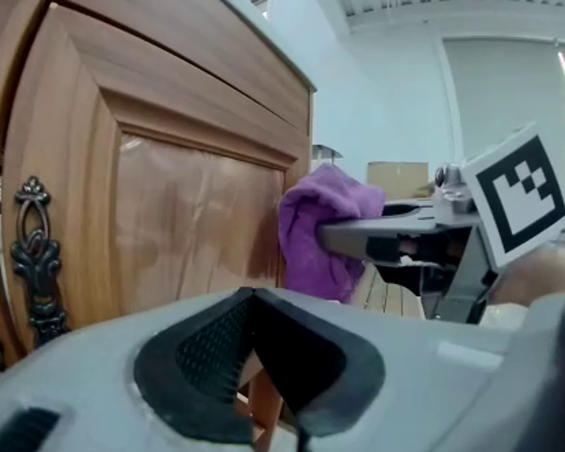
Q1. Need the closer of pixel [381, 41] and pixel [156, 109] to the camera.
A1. Pixel [156, 109]

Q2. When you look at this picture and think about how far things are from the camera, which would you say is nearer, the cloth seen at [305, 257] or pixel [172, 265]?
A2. Pixel [172, 265]

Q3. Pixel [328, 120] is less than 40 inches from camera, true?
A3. No

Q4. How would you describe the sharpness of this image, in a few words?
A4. Somewhat soft and slightly blurry

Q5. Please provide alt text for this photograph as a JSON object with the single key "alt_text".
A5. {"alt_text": "A purple cloth held by a gripper against a wooden cabinet, with dark gripper fingers in the foreground."}

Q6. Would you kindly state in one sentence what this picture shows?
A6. The picture shows a gripper with a black-and-white square marker on it pressing a purple cloth against a wooden cabinet, seen from above another gripper's dark fingers.

